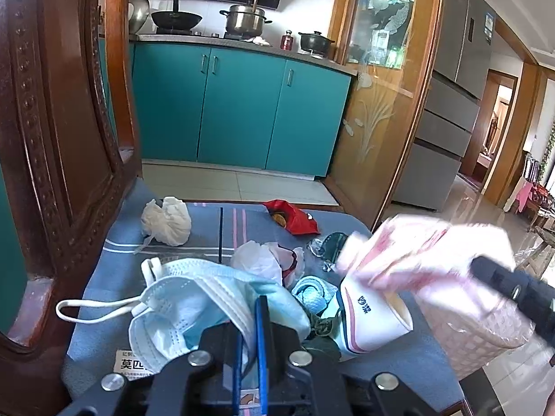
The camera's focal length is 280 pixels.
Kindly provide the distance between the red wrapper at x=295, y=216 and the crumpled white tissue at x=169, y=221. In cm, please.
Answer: 18.0
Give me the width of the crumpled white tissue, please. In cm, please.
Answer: 7.0
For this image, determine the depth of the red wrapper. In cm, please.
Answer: 40.3
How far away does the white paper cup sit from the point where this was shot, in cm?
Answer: 21.5
